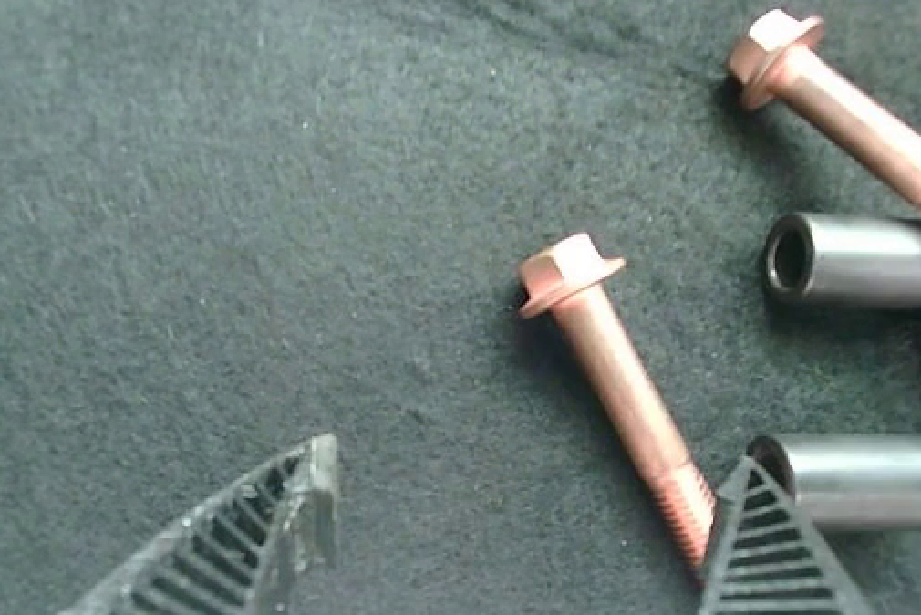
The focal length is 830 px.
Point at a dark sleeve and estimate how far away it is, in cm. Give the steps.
Location: (872, 479)
Edges: (859, 435), (859, 530)
Size in pixels = 530 - 435 = 95 px
Actual size ≈ 1.7 cm
Distance = focal length · actual size / size in pixels = 830 · 1.7 / 95 = 14.9 cm
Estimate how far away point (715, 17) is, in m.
0.179
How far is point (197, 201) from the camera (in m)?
0.159
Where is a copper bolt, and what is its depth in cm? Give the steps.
Location: (615, 391)
Edges: (545, 248), (706, 485)
Size in pixels = √((706 - 545)² + (485 - 248)²) = 287 px
Actual size ≈ 5.3 cm
Distance = focal length · actual size / size in pixels = 830 · 5.3 / 287 = 15.3 cm
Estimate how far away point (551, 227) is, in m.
0.166
